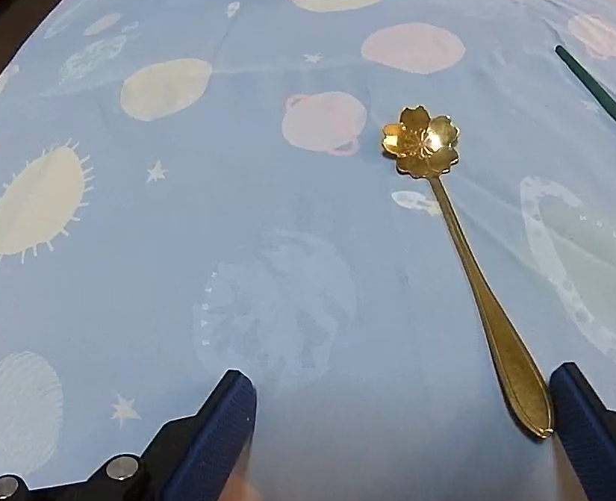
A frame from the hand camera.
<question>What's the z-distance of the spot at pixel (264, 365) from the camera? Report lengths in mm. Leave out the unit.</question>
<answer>128</answer>
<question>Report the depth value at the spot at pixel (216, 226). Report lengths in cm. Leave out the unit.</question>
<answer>15.9</answer>
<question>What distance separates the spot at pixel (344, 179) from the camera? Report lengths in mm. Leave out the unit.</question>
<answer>160</answer>
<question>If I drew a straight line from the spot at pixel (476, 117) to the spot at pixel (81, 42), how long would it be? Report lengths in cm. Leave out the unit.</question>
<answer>27.2</answer>
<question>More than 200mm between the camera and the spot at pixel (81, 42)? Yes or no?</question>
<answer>yes</answer>
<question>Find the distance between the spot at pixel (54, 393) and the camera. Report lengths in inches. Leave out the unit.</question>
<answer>5.2</answer>
